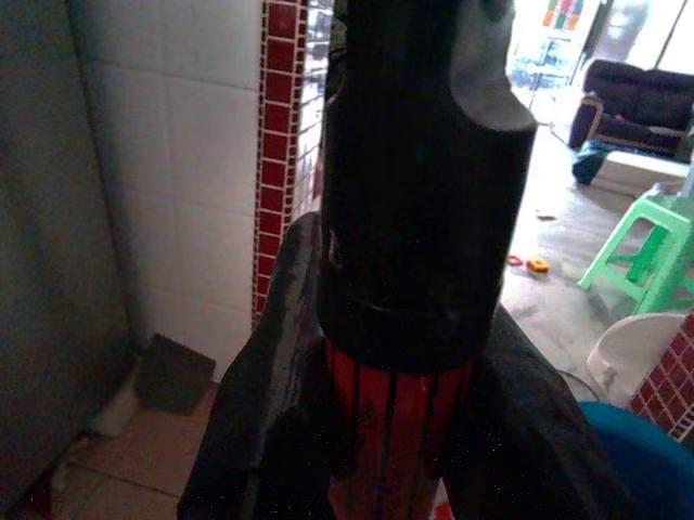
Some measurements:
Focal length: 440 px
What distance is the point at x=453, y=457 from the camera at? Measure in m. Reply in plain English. That's 0.067 m.
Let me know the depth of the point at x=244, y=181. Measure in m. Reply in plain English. Depth: 0.850 m.
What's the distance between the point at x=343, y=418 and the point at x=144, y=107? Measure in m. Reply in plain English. 0.908 m
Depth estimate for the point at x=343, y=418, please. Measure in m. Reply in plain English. Looks like 0.065 m.
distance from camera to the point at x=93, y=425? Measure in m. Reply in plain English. The depth is 0.932 m.
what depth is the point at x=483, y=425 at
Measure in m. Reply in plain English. Maybe 0.060 m.
